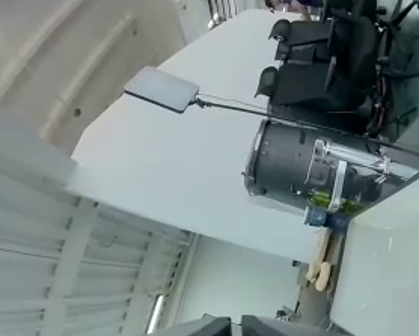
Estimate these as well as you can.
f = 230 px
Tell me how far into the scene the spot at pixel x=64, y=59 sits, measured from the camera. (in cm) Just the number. 474.7
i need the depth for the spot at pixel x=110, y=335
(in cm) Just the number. 278.6
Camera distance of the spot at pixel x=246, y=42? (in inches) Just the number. 131.0
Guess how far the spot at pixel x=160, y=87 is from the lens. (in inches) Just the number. 56.2
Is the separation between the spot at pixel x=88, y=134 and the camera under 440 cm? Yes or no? yes
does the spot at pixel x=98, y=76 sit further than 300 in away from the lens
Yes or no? no
